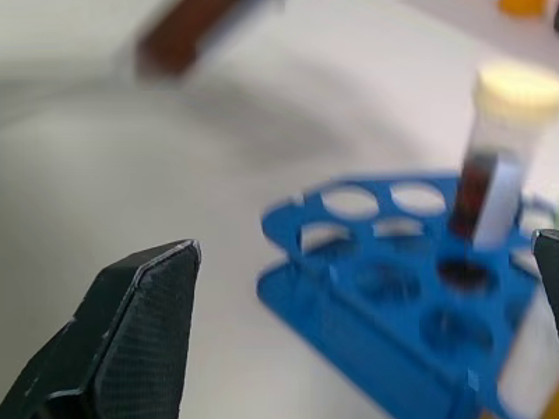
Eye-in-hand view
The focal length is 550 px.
The point at [510, 18] lies at roughly 0.715 m from the camera.
Comparing how far the point at [389, 388] and the point at [92, 349] are from the camera, the nearer is the point at [92, 349].
The distance between the camera and the point at [449, 373] comes out to 0.179 m.
The point at [316, 239] appears at a camera distance of 0.252 m.
The real-world distance between the point at [449, 373] and the point at [154, 409] is approximately 0.129 m.
The point at [154, 409] lies at roughly 0.078 m from the camera.
